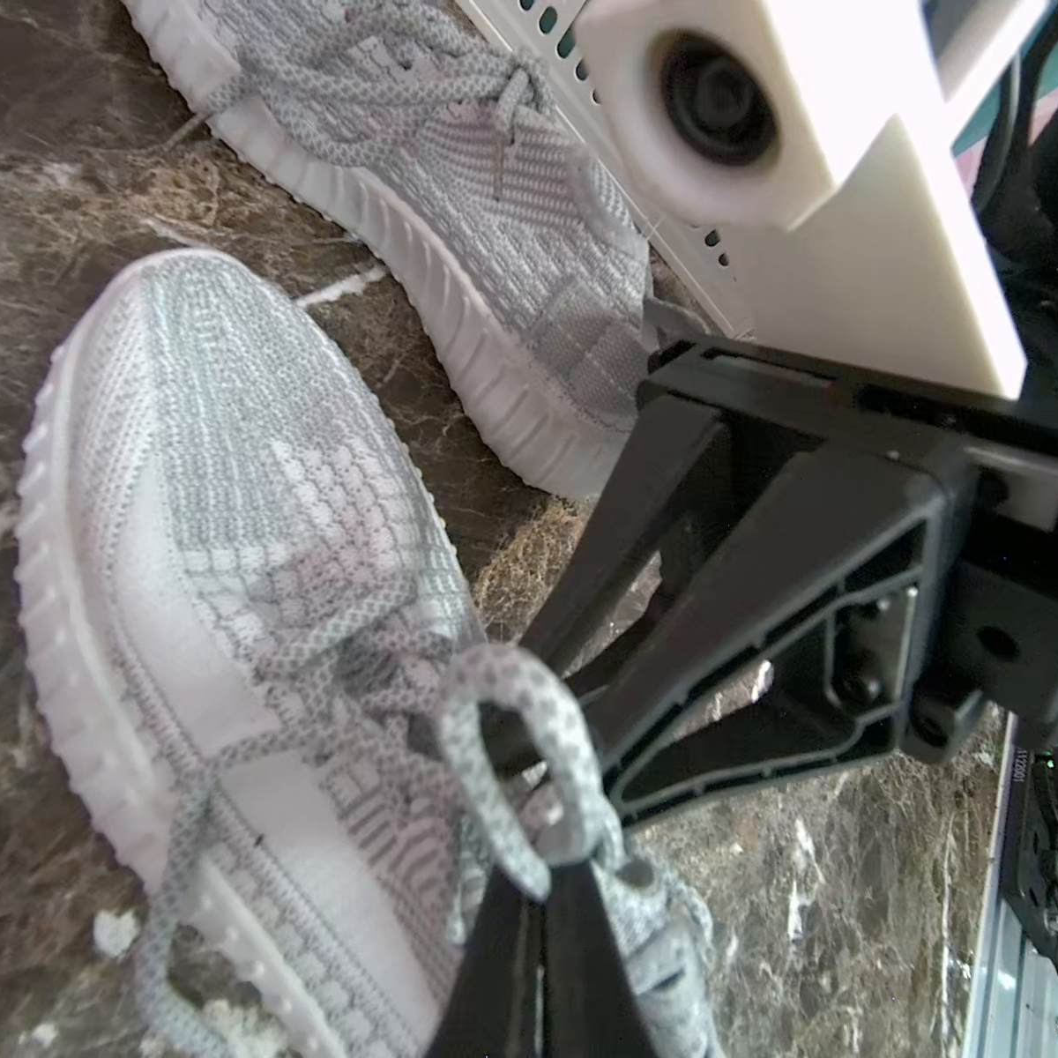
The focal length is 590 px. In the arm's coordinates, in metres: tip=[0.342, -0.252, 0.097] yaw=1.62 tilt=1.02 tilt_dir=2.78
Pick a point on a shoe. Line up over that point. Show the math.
Shoe: at (411, 130)
Going straight down, the gripper lands at: (370, 844)
Offset right in the image ≈ -0.031 m, after correcting for the viewing angle (in raw pixels, the point is right of the landing spot)
Offset up in the image ≈ 0.166 m
Image right, in the arm's axes = (cos(yaw), sin(yaw)) = (cos(1.62), sin(1.62)) = (-0.049, 0.999)
Image up, in the arm's axes = (-sin(yaw), cos(yaw)) = (-0.999, -0.049)
Move = offset right * image right + offset up * image up = -0.031 * (-0.049, 0.999) + 0.166 * (-0.999, -0.049) = (-0.164, -0.039) m
New position = tip + move = (0.342, -0.252) + (-0.164, -0.039) = (0.178, -0.291) m
Distance to move = sqrt((-0.164)^2 + (-0.039)^2) = 0.169 m
Lined up before moving (within 0.02 m)? 0.169 >= 0.02, so no
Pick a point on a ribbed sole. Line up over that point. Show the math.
Ribbed sole: at (546, 443)
Going straight down, the gripper lands at: (370, 844)
Offset right in the image ≈ 0.035 m
Offset up in the image ≈ 0.111 m
Image right, in the arm's axes = (cos(yaw), sin(yaw)) = (cos(1.62), sin(1.62)) = (-0.049, 0.999)
Image up, in the arm's axes = (-sin(yaw), cos(yaw)) = (-0.999, -0.049)
Move = offset right * image right + offset up * image up = 0.035 * (-0.049, 0.999) + 0.111 * (-0.999, -0.049) = (-0.113, 0.030) m
New position = tip + move = (0.342, -0.252) + (-0.113, 0.030) = (0.229, -0.222) m
Distance to move = sqrt((-0.113)^2 + 0.030^2) = 0.117 m
Lined up before moving (within 0.02 m)? 0.117 >= 0.02, so no
